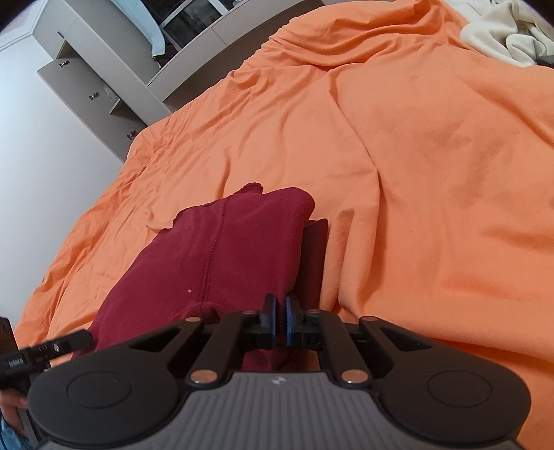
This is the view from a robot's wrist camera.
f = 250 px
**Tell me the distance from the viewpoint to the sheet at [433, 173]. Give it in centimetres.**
Roughly 17.3 centimetres

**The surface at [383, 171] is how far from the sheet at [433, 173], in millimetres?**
Roughly 48 millimetres

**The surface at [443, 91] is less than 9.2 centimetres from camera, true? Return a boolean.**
False

